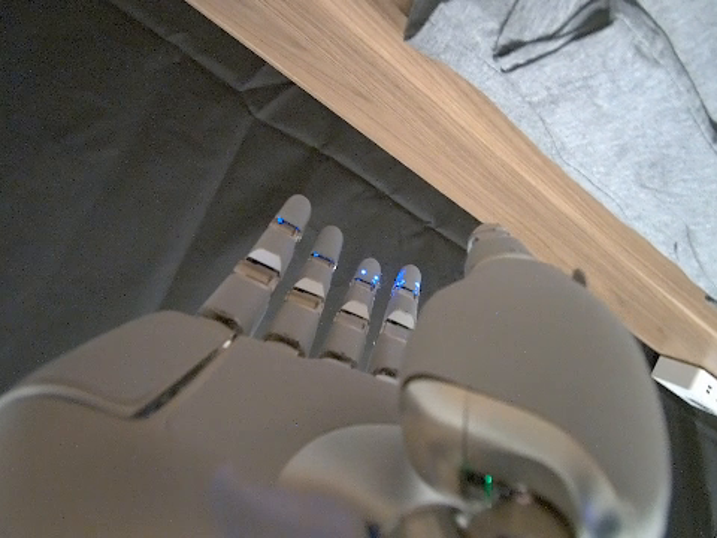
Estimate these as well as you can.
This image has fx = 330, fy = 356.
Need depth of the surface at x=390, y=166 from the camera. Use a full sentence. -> The distance from the camera to the surface at x=390, y=166 is 45.9 cm.
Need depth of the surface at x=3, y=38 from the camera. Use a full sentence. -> The distance from the camera to the surface at x=3, y=38 is 36.2 cm.
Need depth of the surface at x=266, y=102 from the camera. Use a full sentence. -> The distance from the camera to the surface at x=266, y=102 is 41.8 cm.
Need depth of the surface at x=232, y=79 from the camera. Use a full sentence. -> The distance from the camera to the surface at x=232, y=79 is 40.9 cm.
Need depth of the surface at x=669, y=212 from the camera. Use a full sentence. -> The distance from the camera to the surface at x=669, y=212 is 23.7 cm.
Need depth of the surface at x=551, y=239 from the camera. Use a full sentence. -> The distance from the camera to the surface at x=551, y=239 is 43.2 cm.
